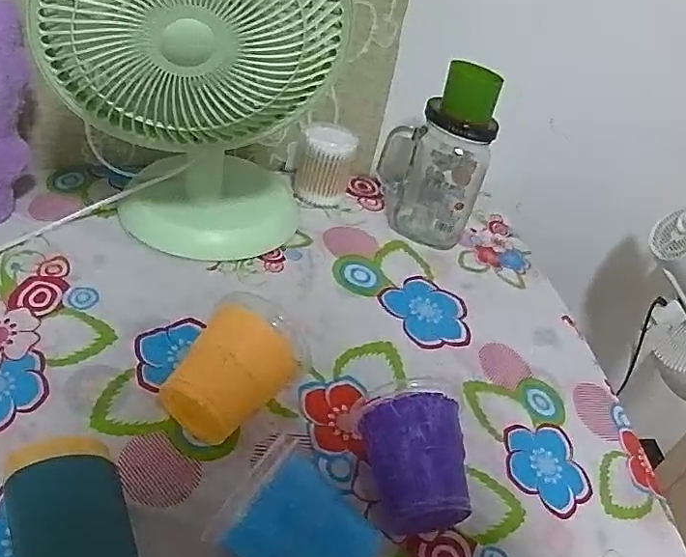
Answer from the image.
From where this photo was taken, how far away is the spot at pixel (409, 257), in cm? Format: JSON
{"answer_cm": 60.1}
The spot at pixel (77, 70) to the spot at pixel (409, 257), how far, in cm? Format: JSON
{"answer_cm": 35.7}
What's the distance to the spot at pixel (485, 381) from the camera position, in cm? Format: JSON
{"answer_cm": 48.7}
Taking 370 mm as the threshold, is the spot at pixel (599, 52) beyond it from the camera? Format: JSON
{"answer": true}
